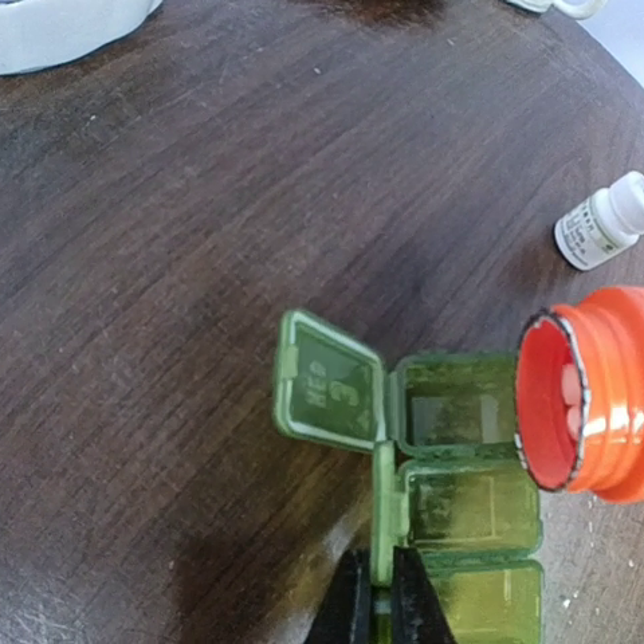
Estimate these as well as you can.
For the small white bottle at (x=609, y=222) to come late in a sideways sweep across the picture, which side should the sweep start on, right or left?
left
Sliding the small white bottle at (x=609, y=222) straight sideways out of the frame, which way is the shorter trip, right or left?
right
